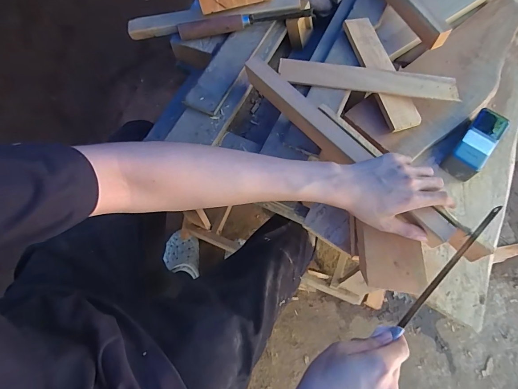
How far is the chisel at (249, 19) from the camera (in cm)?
63.6
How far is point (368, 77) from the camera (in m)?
0.583
